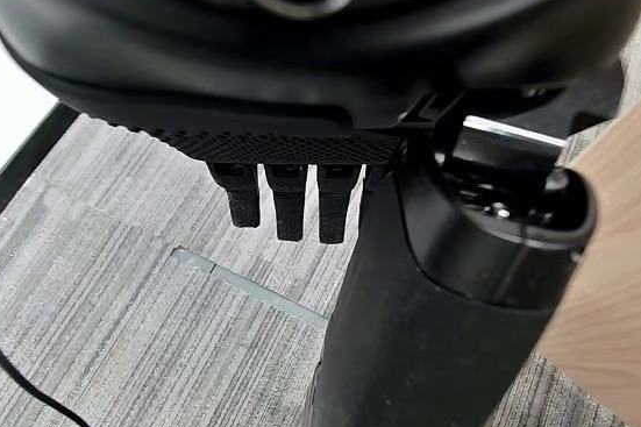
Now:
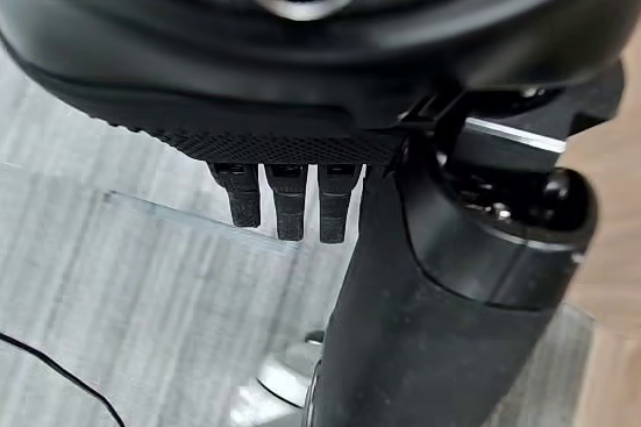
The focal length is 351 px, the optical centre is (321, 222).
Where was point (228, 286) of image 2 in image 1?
[270, 361]
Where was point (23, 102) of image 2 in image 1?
[124, 157]
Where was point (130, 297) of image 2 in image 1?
[171, 355]
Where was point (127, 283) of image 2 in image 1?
[171, 339]
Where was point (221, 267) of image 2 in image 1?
[266, 338]
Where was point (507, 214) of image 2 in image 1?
on the gripper
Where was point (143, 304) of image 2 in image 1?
[182, 365]
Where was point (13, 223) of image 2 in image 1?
[84, 263]
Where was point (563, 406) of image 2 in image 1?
out of view
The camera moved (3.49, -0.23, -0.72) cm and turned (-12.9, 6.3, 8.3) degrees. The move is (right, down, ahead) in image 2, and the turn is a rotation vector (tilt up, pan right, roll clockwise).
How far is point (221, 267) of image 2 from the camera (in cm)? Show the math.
In image 1: (266, 338)
Lens distortion: small
Corrected for the turn = (266, 338) rotated by (12.9, -6.3, -8.3) degrees = (241, 266)
Shift in x = 241 - 221 = 20 px
Pixels from centre = 241 - 321 = -80 px
Depth = (focal length * move right - pixels from centre * move ahead) / shift = (351 * 3.49 - (-80) * (-0.72)) / 20 = (1224.99 - 57.6) / 20 = 1167.39 / 20 = 58.4 cm
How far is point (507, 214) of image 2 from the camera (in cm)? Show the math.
In image 1: it moves with the camera, so can't triangulate
Depth ~ 6.0 cm
